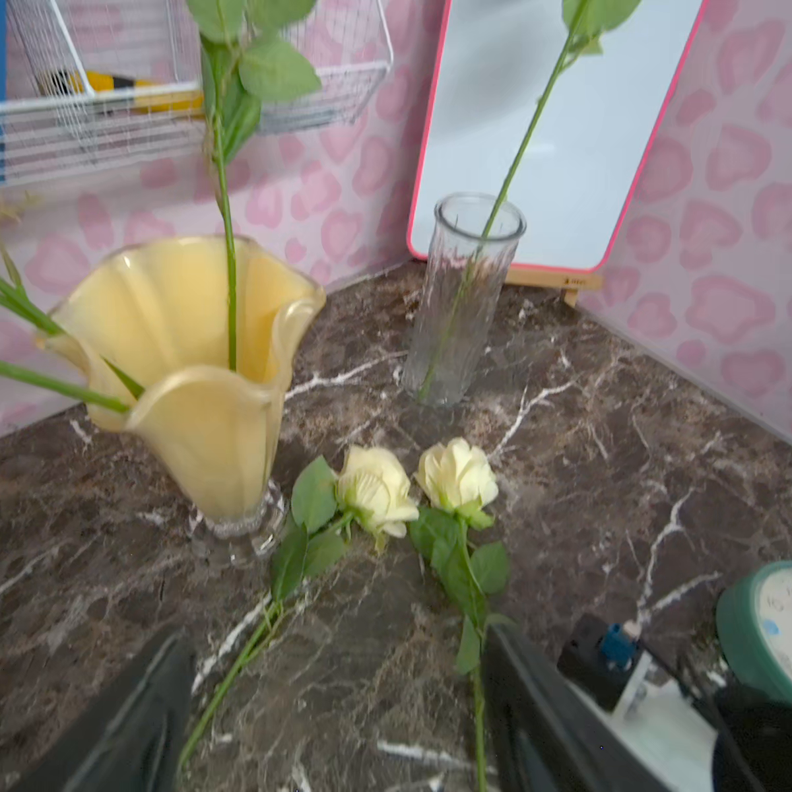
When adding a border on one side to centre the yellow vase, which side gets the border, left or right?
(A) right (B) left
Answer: B
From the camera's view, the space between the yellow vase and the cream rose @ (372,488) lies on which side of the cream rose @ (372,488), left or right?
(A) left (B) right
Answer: A
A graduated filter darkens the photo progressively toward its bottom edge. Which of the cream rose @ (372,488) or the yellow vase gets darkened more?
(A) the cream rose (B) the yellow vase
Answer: A
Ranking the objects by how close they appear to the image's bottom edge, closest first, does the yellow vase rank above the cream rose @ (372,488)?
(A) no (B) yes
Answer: A
